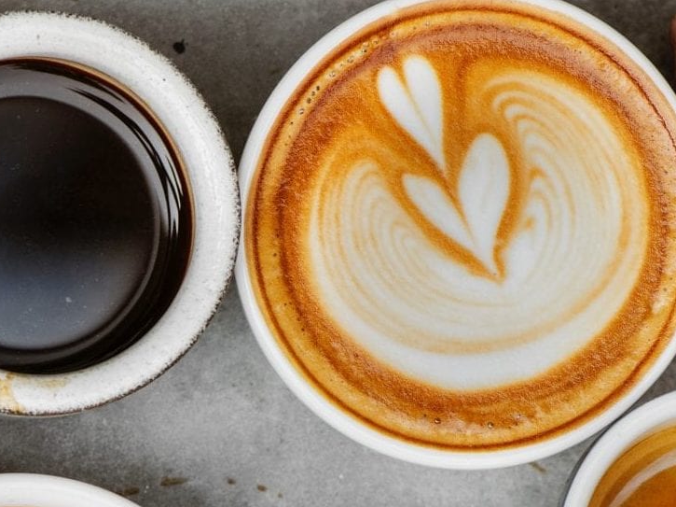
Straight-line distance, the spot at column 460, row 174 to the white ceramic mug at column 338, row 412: 5.6 cm.
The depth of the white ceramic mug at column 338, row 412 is 29.9 cm.
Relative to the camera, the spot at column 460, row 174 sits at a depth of 30.9 cm.
